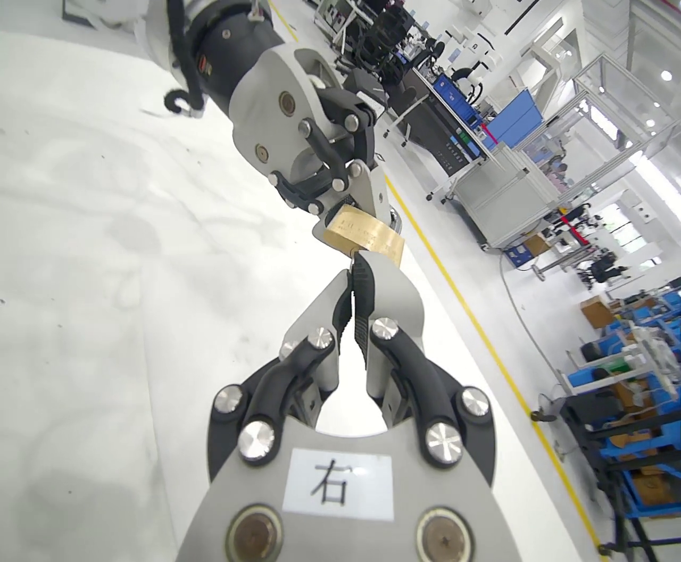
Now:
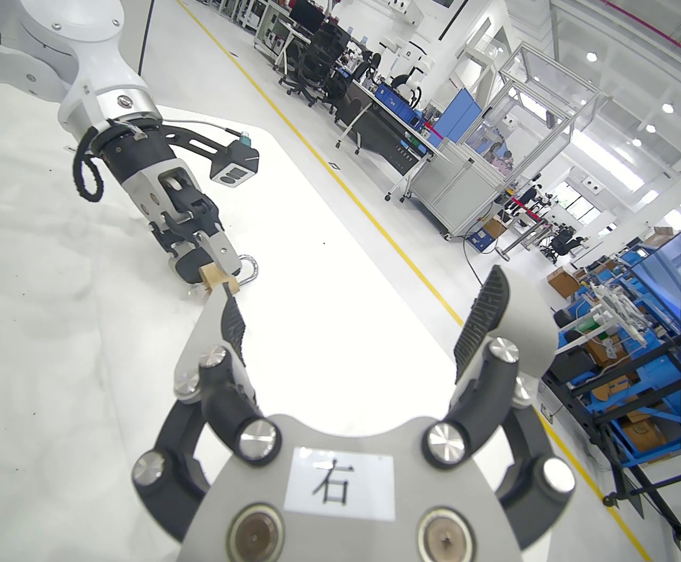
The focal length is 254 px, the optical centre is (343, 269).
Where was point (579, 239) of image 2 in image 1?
[620, 269]
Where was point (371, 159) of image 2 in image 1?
[417, 154]
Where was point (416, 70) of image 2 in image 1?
[481, 65]
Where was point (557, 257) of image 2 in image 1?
[594, 284]
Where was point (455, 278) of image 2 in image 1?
[485, 292]
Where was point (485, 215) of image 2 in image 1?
[530, 231]
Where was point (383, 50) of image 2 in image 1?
[448, 39]
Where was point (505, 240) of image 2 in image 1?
[544, 259]
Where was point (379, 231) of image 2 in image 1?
[415, 232]
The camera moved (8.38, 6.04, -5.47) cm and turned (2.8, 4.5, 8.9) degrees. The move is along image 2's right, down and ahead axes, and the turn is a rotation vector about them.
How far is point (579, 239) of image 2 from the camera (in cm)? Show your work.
Match in image 1: (620, 269)
Lens distortion: too large to triangulate
Depth ≈ 514.8 cm
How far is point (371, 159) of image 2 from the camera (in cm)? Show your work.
Match in image 1: (417, 154)
Lens distortion: small
Without the rotation = (417, 154) rotated by (-2.8, -4.5, -8.9) degrees = (378, 162)
Disparity in x = 378 - 371 = 7 px, too small to triangulate
Depth ≈ 375.6 cm
